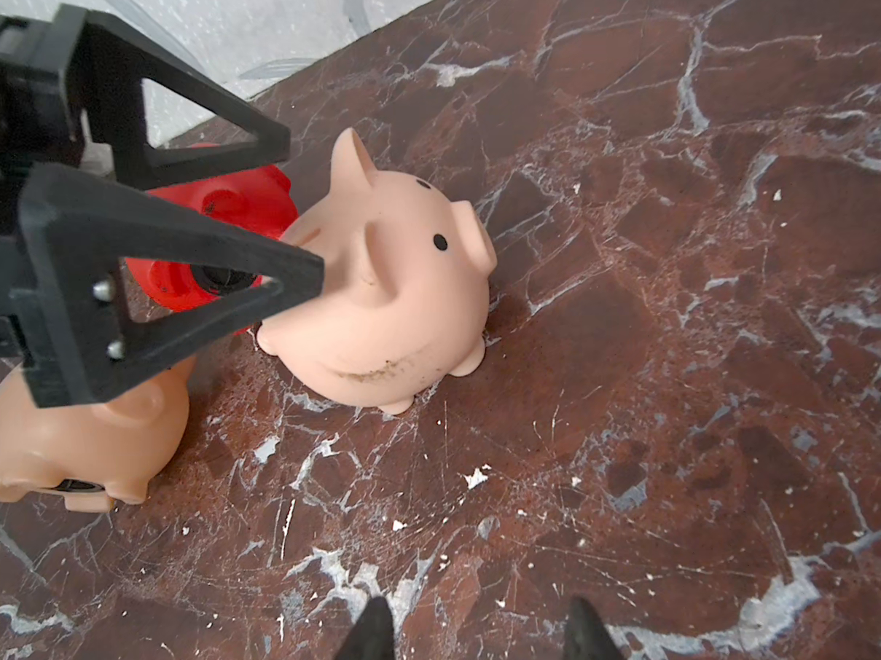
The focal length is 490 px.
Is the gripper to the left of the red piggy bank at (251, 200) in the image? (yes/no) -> no
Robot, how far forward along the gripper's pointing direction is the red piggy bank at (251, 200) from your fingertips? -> about 0.263 m
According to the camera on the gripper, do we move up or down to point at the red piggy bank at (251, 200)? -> up
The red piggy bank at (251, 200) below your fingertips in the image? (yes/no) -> no
